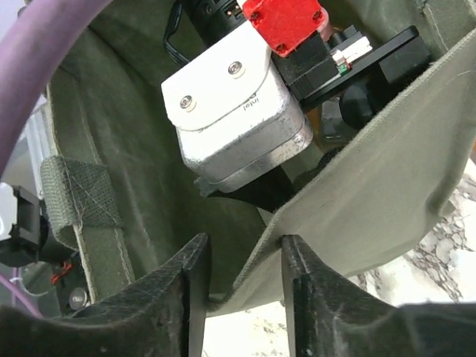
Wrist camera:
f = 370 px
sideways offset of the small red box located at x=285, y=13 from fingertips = Right 0.6 inches
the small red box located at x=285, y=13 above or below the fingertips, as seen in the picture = Above
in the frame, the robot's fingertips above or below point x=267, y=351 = Above
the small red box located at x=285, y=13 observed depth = 4.6 inches
